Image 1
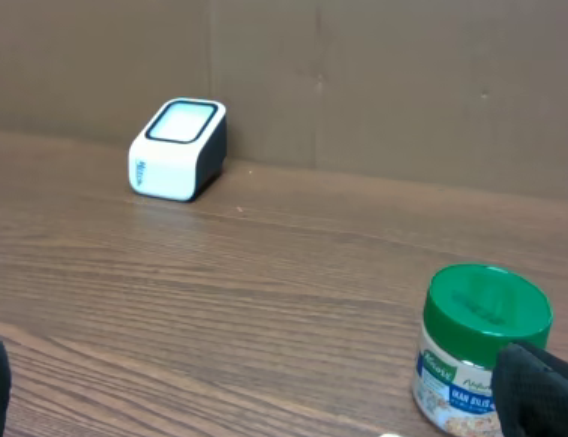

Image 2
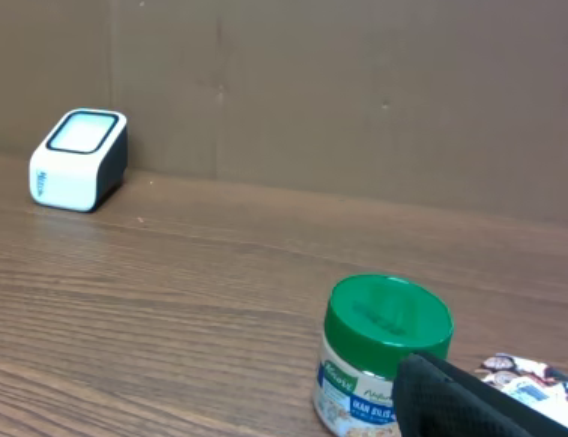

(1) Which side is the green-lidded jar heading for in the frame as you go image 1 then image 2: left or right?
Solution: Left
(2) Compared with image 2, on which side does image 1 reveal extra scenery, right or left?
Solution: Left
